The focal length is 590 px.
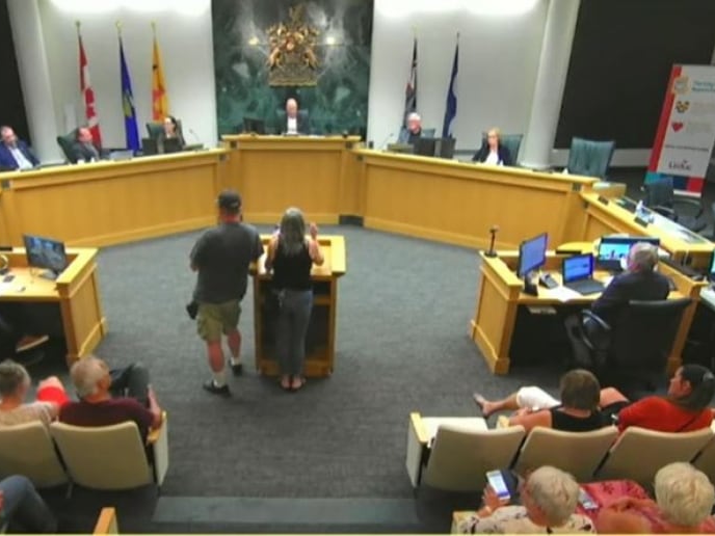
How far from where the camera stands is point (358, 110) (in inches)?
389

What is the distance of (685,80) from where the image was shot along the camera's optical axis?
8970 millimetres

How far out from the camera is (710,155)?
30.4ft

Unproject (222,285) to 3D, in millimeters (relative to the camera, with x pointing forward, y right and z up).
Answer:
(3902, -882, -113)

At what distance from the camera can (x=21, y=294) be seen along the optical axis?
4.30 meters

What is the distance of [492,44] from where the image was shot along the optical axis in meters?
9.77

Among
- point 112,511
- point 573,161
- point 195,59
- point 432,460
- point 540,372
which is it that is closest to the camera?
point 112,511

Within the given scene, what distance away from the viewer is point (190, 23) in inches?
370

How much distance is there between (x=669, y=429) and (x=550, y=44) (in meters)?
7.45

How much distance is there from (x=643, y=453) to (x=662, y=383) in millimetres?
1986

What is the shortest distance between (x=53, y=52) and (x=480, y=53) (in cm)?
679

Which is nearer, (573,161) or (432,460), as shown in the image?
(432,460)

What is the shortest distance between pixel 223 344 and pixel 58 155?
6.18 m

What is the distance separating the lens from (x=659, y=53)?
9.98m

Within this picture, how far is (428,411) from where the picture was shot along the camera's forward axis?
4.17 meters

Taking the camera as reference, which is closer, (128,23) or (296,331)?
(296,331)

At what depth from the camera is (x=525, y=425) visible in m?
2.97

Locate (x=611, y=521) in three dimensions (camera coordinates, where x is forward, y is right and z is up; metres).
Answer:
(2.34, 1.01, -1.01)

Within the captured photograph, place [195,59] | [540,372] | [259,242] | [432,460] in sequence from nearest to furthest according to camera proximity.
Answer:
[432,460] → [259,242] → [540,372] → [195,59]

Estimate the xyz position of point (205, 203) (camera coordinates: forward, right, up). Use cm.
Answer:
(742, -190, 81)

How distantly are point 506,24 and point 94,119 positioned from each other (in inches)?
268

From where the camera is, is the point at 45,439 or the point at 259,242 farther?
the point at 259,242

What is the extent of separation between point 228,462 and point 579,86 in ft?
29.6
